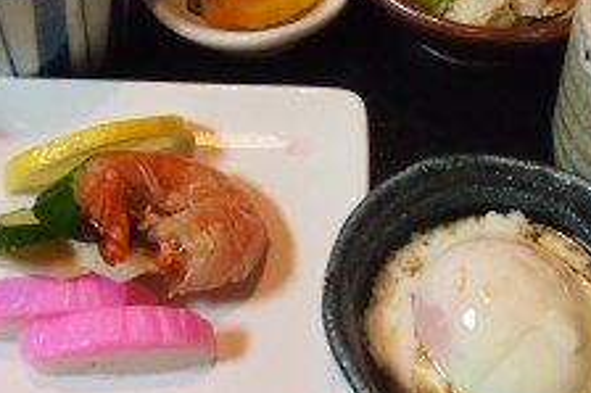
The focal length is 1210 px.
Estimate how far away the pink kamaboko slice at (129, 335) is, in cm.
34.3
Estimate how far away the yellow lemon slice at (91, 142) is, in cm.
38.3
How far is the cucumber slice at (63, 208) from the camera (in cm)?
36.3
